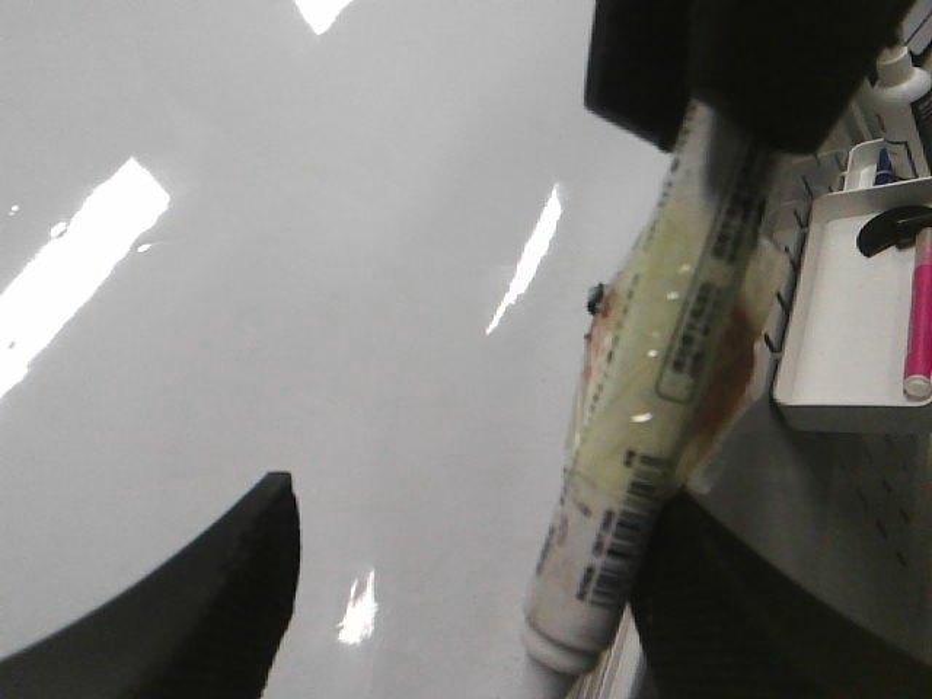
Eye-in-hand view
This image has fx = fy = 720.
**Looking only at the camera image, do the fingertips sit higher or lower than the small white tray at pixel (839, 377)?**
lower

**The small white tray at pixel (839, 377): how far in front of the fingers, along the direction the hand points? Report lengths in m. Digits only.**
0.300

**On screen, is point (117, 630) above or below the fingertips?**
below

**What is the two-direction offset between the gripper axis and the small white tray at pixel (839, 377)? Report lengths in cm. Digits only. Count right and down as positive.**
(23.1, 11.5)

